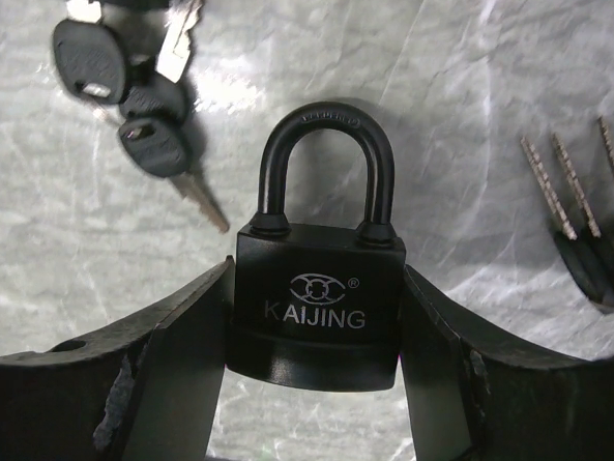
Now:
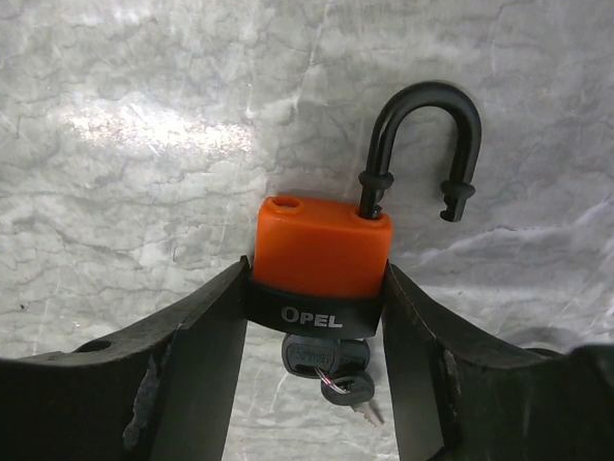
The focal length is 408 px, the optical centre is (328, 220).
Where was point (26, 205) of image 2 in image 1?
out of view
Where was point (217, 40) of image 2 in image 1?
out of view
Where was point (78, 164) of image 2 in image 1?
out of view
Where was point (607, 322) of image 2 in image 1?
[483, 37]
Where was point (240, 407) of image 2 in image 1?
[62, 198]
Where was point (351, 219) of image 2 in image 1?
moved
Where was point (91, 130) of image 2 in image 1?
out of view
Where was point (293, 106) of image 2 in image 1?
out of view
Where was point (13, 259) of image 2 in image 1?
out of view
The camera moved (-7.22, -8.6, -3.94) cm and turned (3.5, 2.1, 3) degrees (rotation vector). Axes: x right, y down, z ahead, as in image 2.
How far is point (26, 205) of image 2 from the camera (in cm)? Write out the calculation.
Match in image 1: out of view, so can't triangulate
Depth by eye ~ 14.7 cm
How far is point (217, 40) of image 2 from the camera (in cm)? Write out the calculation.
Match in image 1: out of view, so can't triangulate
Depth by eye ~ 11.3 cm
